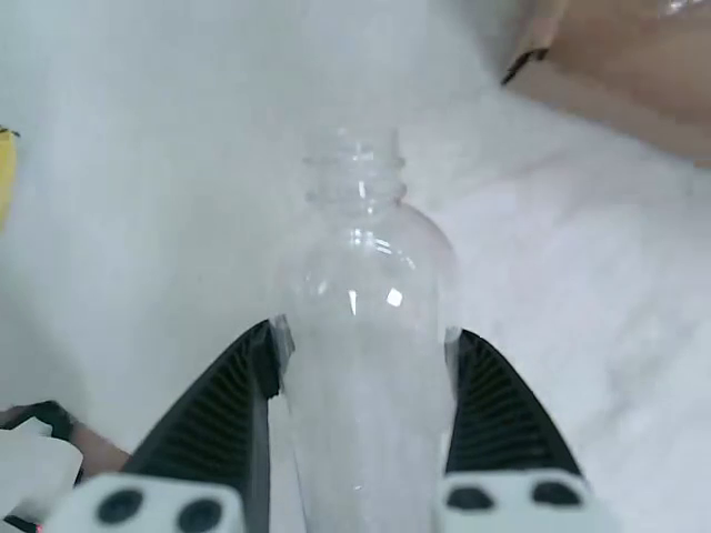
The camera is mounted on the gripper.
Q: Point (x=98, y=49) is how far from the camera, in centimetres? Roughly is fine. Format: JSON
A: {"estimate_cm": 18}
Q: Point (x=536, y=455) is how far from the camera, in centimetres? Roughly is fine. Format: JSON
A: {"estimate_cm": 9}
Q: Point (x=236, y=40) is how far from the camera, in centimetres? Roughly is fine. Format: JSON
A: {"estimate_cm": 18}
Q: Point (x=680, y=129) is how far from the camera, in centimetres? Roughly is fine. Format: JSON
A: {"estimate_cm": 17}
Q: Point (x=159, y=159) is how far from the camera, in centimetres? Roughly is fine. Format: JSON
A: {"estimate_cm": 19}
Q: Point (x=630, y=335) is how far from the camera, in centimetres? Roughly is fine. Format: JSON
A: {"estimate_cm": 18}
